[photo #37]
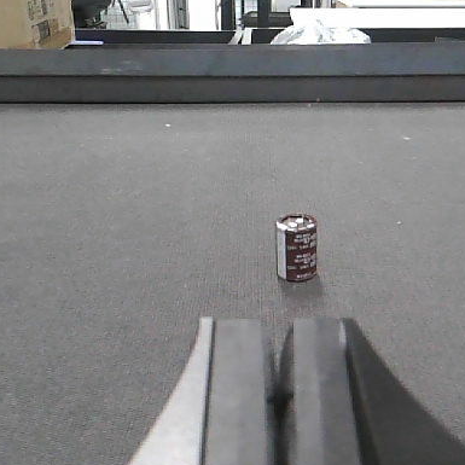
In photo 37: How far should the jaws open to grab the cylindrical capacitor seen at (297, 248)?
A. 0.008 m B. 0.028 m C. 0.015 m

B

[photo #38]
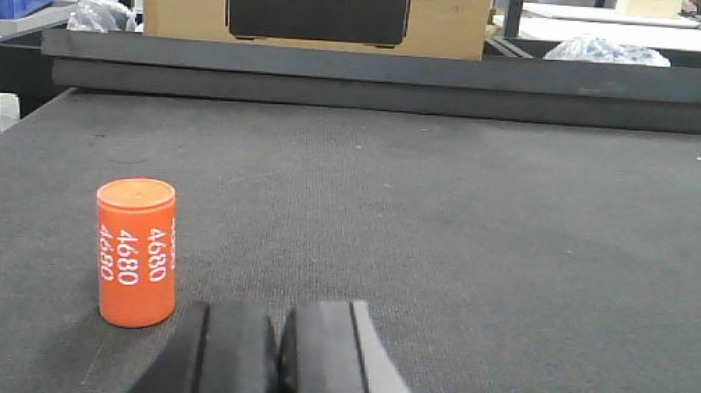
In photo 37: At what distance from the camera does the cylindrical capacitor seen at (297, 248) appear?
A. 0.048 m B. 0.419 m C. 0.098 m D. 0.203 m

B

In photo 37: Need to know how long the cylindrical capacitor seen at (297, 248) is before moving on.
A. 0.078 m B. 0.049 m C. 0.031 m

B

